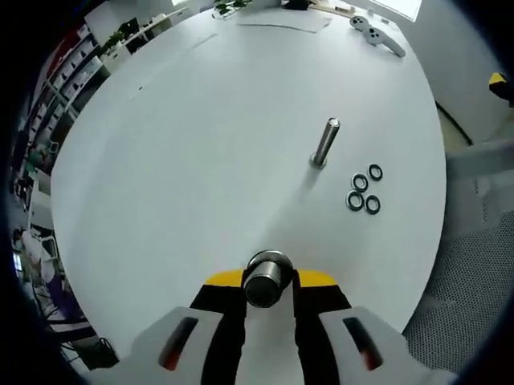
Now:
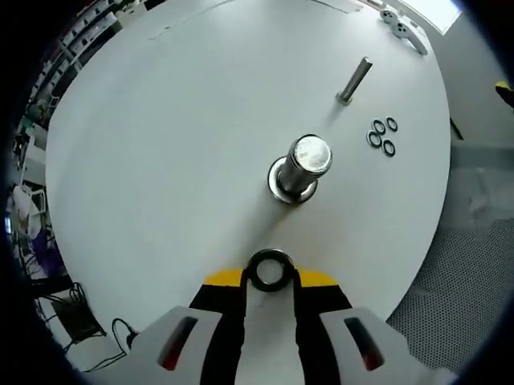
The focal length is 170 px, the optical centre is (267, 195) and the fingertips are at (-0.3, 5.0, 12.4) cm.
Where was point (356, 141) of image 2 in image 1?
[334, 209]
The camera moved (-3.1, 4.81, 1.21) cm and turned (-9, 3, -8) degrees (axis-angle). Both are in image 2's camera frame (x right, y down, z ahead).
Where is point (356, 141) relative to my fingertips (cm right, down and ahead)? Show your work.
Match in image 1: (334, 209)
Lens distortion: too large to triangulate
Depth by eye ≈ 14.1 cm
Right of the camera ≈ 8.4 cm
Down from the camera ≈ -5.1 cm
From the fingertips = (right, down, depth) − fingertips = (8.4, -5.1, 14.1) − (-0.3, 5.0, 12.4) = (8.7, -10.1, 1.7) cm
Between the fingers? no
